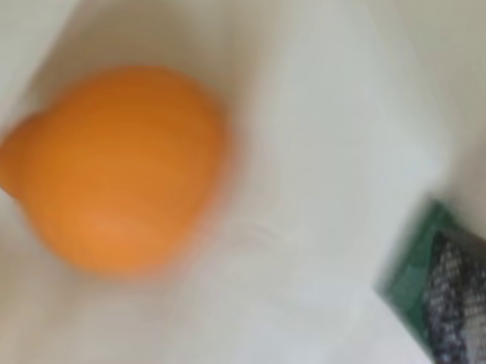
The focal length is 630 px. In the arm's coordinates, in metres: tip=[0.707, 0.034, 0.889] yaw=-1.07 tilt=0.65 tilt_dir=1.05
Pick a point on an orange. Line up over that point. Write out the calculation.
Orange: pixel (140, 169)
Where the gripper would land: (291, 239)
Error right in the image: about -0.036 m
Error up in the image: about 0.024 m
Image right, in the arm's axes = (cos(yaw), sin(yaw)) = (cos(-1.07), sin(-1.07)) = (0.480, -0.877)
Image up, in the arm's axes = (-sin(yaw), cos(yaw)) = (0.877, 0.480)
Move = error right * image right + error up * image up = -0.036 * (0.480, -0.877) + 0.024 * (0.877, 0.480) = (0.004, 0.043) m
Target = tip + move = (0.707, 0.034) + (0.004, 0.043) = (0.711, 0.077) m
Length of the move = sqrt(0.004^2 + 0.043^2) = 0.043 m
Lined up before the move (within 0.02 m)? 0.043 >= 0.02, so no
